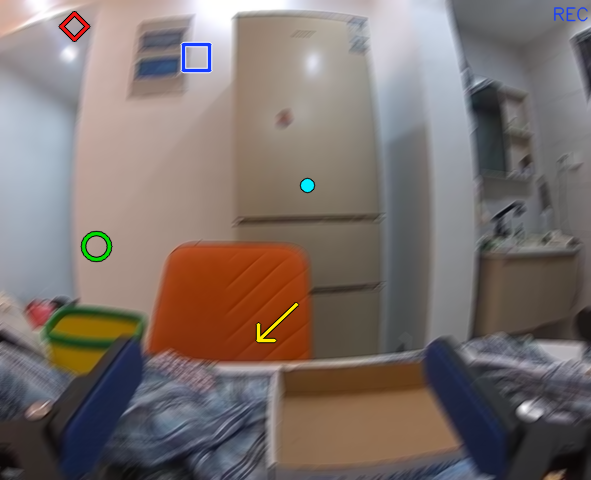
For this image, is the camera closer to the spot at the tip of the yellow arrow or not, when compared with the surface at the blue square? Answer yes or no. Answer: yes
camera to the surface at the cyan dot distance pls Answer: 1122 millimeters
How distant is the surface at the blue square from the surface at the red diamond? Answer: 1167 millimeters
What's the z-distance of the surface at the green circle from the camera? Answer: 1519 millimeters
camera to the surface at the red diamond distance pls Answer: 1601 millimeters
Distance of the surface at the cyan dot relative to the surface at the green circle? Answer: 1173 millimeters
